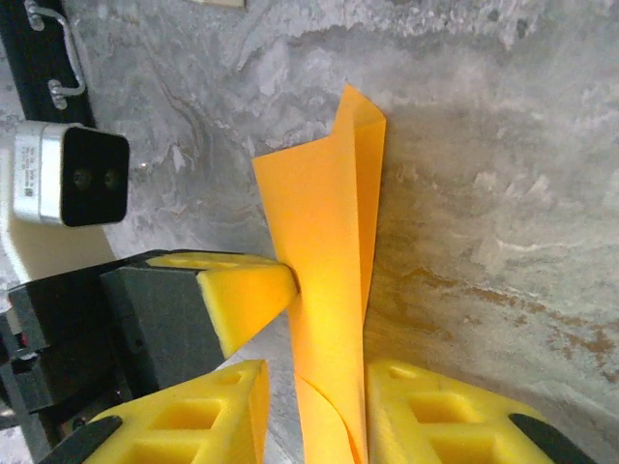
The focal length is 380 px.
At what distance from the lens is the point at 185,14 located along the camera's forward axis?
192 mm

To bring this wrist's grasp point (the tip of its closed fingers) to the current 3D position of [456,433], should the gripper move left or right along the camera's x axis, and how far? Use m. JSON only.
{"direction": "right", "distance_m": 0.022}

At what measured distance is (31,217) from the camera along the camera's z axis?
15.6 centimetres

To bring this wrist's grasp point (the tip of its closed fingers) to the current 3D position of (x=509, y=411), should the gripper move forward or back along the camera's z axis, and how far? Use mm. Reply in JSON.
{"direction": "back", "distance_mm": 30}

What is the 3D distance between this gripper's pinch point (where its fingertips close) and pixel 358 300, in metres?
0.04

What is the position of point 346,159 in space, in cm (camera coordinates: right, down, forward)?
(1.1, -2.2, 11.7)

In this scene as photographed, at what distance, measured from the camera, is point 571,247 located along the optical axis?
0.245 ft

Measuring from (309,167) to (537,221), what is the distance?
0.251ft

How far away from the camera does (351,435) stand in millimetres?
151

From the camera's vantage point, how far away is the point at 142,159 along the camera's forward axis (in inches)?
12.92

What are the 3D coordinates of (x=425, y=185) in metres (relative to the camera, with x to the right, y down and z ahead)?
(0.030, -0.012, 0.099)

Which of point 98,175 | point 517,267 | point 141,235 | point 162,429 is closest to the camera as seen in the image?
point 162,429

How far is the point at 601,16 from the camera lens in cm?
6.3

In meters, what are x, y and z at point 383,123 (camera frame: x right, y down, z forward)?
(0.020, -0.030, 0.105)

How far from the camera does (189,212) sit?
0.26 meters

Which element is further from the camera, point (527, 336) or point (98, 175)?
point (98, 175)

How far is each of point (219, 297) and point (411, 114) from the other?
9.4 cm

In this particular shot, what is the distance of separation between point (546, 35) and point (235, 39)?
125 mm

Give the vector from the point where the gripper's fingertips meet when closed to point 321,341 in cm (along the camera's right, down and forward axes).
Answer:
(0.3, 0.9, 6.1)

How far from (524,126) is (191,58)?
0.575 feet

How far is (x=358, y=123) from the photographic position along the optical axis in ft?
0.36

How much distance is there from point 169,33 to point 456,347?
219 millimetres

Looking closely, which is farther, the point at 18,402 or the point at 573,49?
the point at 18,402

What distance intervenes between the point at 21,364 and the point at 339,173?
0.430 feet

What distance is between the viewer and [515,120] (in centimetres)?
7.7

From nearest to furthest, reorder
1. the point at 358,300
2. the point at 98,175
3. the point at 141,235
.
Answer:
the point at 358,300, the point at 98,175, the point at 141,235
